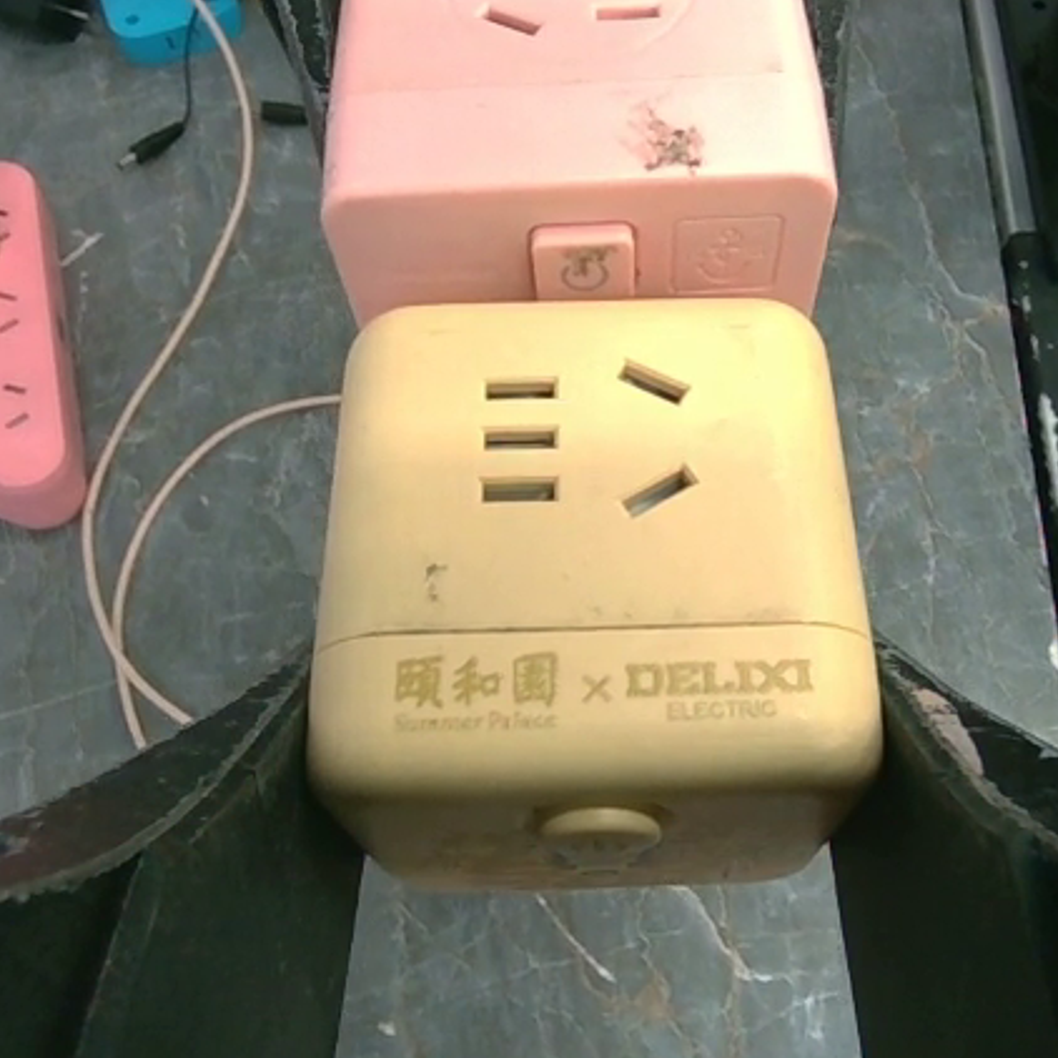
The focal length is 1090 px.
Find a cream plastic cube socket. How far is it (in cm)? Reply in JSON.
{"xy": [592, 688], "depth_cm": 10.1}
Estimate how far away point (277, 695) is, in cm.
11.0
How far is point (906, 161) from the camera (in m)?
0.457
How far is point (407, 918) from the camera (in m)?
0.327
